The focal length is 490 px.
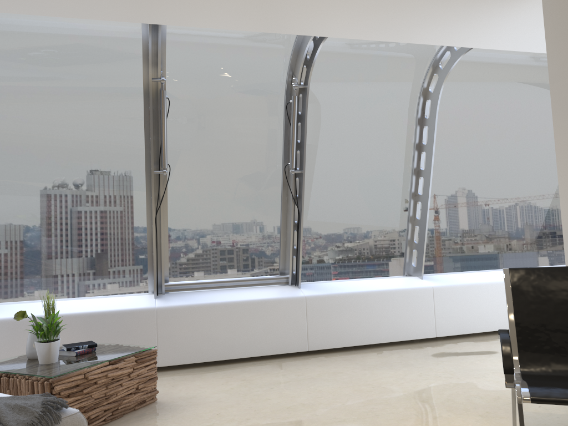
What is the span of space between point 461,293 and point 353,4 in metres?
3.63

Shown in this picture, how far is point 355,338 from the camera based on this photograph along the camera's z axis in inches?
211

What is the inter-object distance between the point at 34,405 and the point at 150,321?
8.41 feet

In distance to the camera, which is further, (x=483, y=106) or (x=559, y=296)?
(x=483, y=106)

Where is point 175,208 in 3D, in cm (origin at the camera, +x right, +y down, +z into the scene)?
(-115, -5, 521)

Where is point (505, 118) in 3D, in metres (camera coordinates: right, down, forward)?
(2.73, -1.17, 6.09)

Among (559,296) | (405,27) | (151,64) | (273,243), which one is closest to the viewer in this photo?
(559,296)

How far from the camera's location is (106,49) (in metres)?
4.57

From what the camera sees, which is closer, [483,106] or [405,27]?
[405,27]

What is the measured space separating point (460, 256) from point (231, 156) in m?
3.23

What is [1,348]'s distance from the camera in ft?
14.5

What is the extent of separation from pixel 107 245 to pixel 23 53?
196 cm

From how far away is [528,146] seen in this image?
20.5ft

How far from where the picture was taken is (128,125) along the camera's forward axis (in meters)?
4.92

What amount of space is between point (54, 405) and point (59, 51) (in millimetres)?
3396

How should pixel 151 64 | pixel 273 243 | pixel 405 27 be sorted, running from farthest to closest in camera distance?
pixel 273 243 > pixel 151 64 > pixel 405 27

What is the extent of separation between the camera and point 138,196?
5.08 metres

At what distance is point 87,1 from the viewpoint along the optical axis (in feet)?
11.1

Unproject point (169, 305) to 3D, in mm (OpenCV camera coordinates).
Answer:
(-1134, 919, 4868)

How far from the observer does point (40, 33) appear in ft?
14.2

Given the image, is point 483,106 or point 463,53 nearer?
point 463,53

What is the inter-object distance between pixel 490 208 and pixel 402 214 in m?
1.25

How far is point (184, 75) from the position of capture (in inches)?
193
